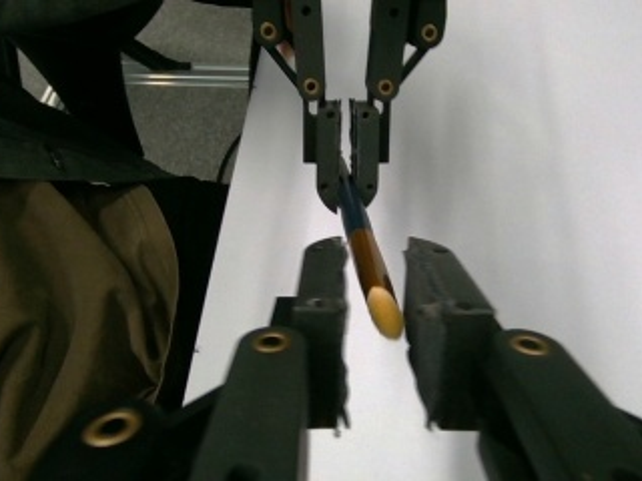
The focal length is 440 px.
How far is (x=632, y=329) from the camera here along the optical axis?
231 millimetres

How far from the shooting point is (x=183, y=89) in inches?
52.21

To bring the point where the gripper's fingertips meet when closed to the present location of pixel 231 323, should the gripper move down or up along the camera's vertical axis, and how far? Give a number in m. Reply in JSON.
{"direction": "down", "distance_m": 0.042}

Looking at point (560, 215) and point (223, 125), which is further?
point (223, 125)

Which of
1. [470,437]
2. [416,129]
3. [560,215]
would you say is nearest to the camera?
[470,437]

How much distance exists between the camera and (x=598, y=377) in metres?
0.22

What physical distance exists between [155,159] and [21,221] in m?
0.93

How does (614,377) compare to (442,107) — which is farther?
(442,107)

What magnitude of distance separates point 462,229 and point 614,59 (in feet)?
0.65

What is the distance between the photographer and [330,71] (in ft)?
1.11

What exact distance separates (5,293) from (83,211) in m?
0.11

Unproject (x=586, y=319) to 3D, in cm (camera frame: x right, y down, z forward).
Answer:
(14.7, 4.4, 23.6)

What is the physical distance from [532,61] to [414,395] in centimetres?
26.9

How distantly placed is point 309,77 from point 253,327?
0.486ft

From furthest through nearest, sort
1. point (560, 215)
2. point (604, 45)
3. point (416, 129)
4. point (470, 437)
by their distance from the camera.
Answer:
point (604, 45), point (416, 129), point (560, 215), point (470, 437)

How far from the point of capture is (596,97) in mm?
310

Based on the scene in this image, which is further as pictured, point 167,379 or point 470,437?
point 167,379

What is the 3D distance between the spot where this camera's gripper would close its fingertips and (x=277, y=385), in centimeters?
5.7

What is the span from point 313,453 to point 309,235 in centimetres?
12.5

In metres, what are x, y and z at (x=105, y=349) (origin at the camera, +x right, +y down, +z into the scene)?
(-0.162, 0.082, 0.331)

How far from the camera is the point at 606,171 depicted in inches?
11.02

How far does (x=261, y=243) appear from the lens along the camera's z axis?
0.28m

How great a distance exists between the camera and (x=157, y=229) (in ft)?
1.26

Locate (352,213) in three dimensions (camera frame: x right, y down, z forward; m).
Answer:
(0.011, -0.010, 0.157)

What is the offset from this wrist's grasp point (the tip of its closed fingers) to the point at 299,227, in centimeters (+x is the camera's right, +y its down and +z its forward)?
(-2.5, -1.5, 16.8)

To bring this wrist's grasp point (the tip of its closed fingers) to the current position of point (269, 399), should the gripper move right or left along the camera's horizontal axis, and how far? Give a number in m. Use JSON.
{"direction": "left", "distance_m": 0.018}

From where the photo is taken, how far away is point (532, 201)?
27.5cm
